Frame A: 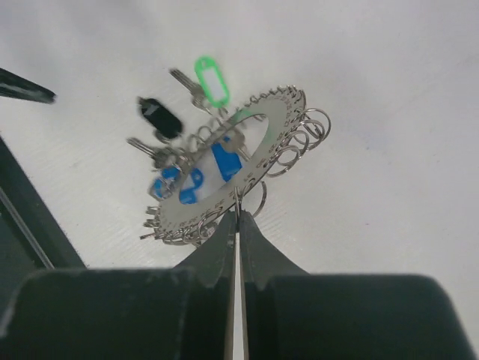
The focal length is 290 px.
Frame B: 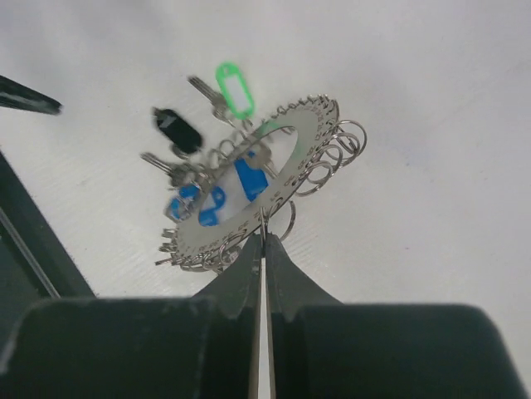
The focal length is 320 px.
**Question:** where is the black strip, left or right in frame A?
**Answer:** left

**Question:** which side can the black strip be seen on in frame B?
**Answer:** left

